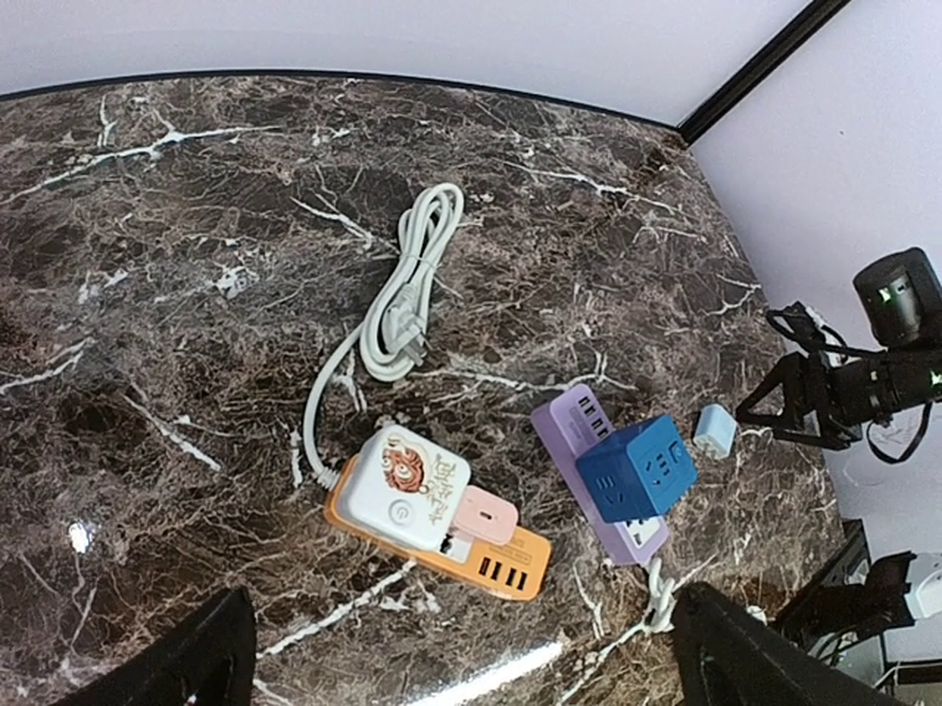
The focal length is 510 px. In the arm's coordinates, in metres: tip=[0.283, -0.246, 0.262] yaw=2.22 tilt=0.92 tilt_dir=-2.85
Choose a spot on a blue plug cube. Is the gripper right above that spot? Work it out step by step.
Blue plug cube: pixel (636, 474)
Going straight down, the gripper lands at: (310, 581)
Gap right in the image ~ 0.200 m
Gap up in the image ~ 0.069 m
Image right, in the arm's axes = (cos(yaw), sin(yaw)) = (cos(2.22), sin(2.22)) = (-0.605, 0.797)
Image up, in the arm's axes = (-sin(yaw), cos(yaw)) = (-0.797, -0.605)
Move = gap right * image right + gap up * image up = 0.200 * (-0.605, 0.797) + 0.069 * (-0.797, -0.605) = (-0.176, 0.118) m
Goal = tip + move = (0.283, -0.246) + (-0.176, 0.118) = (0.107, -0.128) m
Distance to move = sqrt((-0.176)**2 + 0.118**2) = 0.212 m
Lined up (within 0.02 m)? 0.212 >= 0.02, so no
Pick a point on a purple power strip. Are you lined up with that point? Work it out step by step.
Purple power strip: pixel (570, 422)
Going straight down, the gripper lands at: (310, 581)
Gap right in the image ~ 0.191 m
Gap up in the image ~ 0.123 m
Image right, in the arm's axes = (cos(yaw), sin(yaw)) = (cos(2.22), sin(2.22)) = (-0.605, 0.797)
Image up, in the arm's axes = (-sin(yaw), cos(yaw)) = (-0.797, -0.605)
Move = gap right * image right + gap up * image up = 0.191 * (-0.605, 0.797) + 0.123 * (-0.797, -0.605) = (-0.214, 0.078) m
Goal = tip + move = (0.283, -0.246) + (-0.214, 0.078) = (0.069, -0.168) m
Distance to move = sqrt((-0.214)**2 + 0.078**2) = 0.228 m
Lined up (within 0.02 m)? 0.228 >= 0.02, so no
